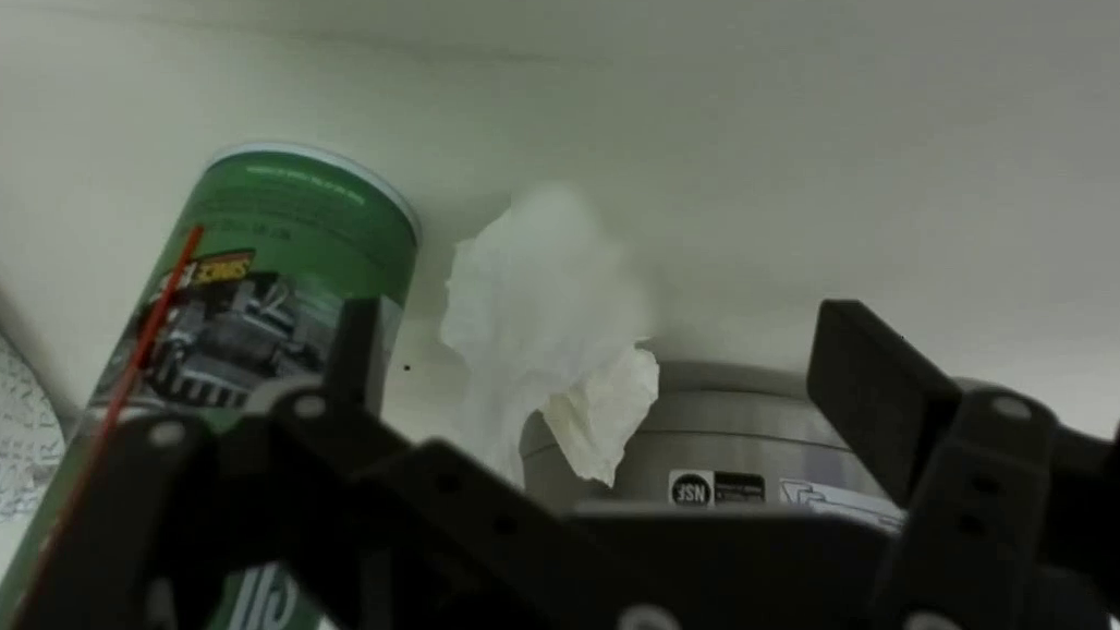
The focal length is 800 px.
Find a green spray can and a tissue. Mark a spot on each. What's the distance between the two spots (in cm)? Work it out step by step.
Green spray can: pixel (311, 241), depth ≈ 19.0 cm
Tissue: pixel (533, 375), depth ≈ 19.9 cm
Gap in the image plane ≈ 6.3 cm
Depth gap = 19.9 − 19.0 = 0.9 cm
Straight-line distance = √(gap in the image plane² + depth gap²) = √(6.3² + 0.9²) = 6.4 cm
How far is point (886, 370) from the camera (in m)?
0.134
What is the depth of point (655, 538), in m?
0.091
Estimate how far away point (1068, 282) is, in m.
0.189
